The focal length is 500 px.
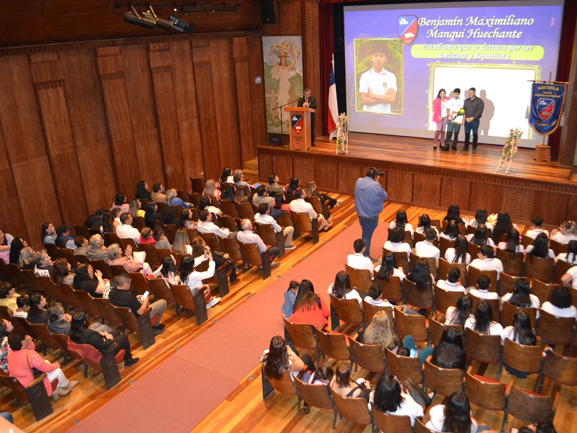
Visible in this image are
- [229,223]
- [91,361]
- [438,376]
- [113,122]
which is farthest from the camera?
[113,122]

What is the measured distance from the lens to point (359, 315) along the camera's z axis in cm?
599

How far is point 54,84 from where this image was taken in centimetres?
920

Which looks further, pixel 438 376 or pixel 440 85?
pixel 440 85

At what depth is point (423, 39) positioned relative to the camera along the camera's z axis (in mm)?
11558

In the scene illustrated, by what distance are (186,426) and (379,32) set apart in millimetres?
10159

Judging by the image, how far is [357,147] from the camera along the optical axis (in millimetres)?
12021

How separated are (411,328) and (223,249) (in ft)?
11.7

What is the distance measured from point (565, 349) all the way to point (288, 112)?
9090mm

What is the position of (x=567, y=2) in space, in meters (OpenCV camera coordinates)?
(5.37, -4.12, 9.65)

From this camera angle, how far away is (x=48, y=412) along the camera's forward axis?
533 centimetres

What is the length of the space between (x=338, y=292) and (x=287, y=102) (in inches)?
330

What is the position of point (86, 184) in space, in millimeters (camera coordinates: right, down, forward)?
(-4007, -624, 9995)

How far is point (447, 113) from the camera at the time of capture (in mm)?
11282

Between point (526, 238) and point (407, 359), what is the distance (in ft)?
11.4

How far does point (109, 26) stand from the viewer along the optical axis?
9.57m

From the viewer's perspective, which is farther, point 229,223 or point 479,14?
point 479,14

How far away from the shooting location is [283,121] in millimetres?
13696

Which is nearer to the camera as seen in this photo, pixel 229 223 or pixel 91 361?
pixel 91 361

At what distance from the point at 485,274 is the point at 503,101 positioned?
6101 mm

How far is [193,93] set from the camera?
11960mm

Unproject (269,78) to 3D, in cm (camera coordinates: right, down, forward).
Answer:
(-51, -369, 1351)

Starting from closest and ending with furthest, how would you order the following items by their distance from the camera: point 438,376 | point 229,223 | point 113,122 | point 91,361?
point 438,376
point 91,361
point 229,223
point 113,122
